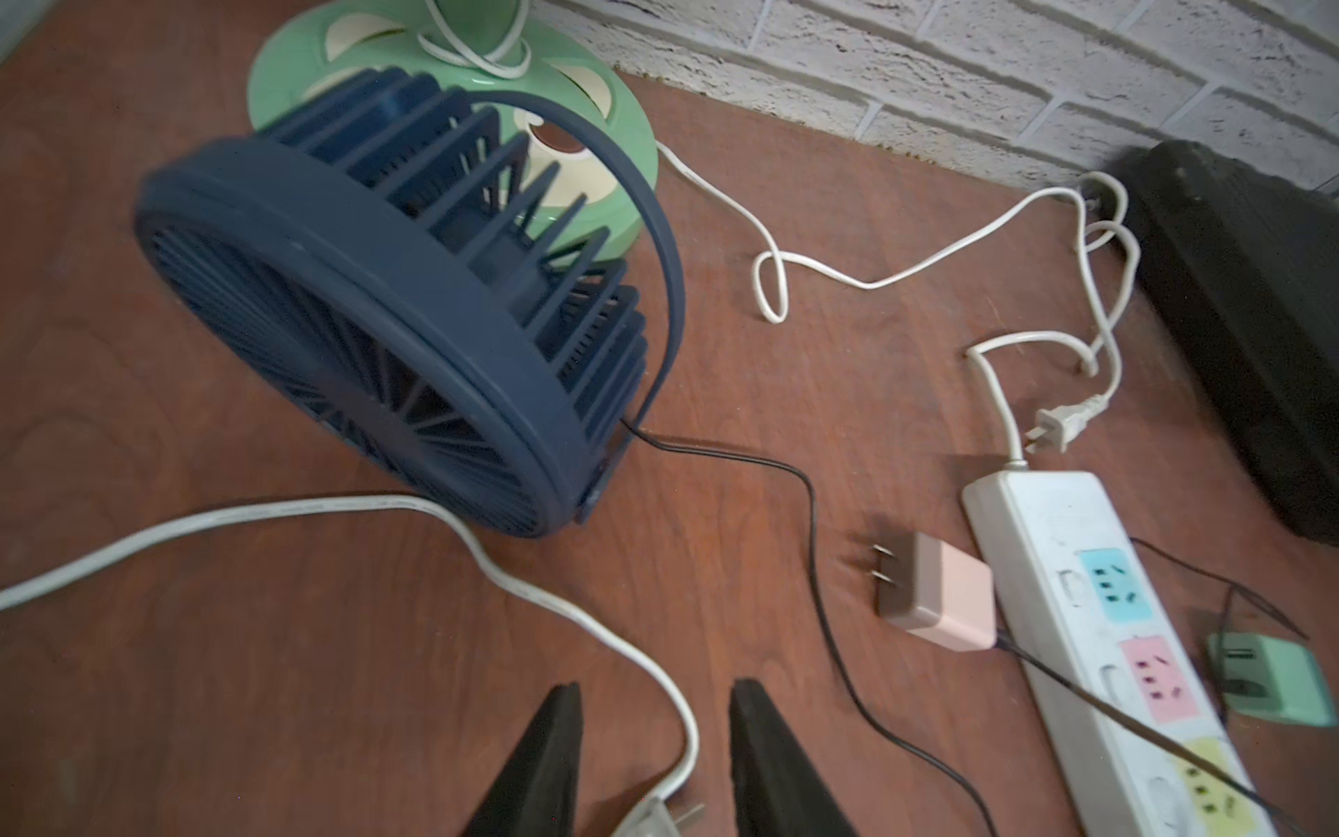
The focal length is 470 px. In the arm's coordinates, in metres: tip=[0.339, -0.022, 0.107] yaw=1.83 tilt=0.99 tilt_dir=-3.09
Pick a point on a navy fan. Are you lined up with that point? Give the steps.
Navy fan: at (375, 326)
Going straight down, the gripper lands at: (586, 690)
Error right in the picture ≈ -0.063 m
Error up in the picture ≈ 0.056 m
Picture right, in the arm's axes = (cos(yaw), sin(yaw)) = (cos(1.83), sin(1.83)) = (-0.256, 0.967)
Picture up, in the arm's axes = (-sin(yaw), cos(yaw)) = (-0.967, -0.256)
Move = error right * picture right + error up * picture up = -0.063 * (-0.256, 0.967) + 0.056 * (-0.967, -0.256) = (-0.038, -0.075) m
Target = tip + move = (0.339, -0.022) + (-0.038, -0.075) = (0.301, -0.097) m
Distance to move = sqrt((-0.038)^2 + (-0.075)^2) = 0.084 m
Lined up (within 0.02 m)? 0.084 >= 0.02, so no
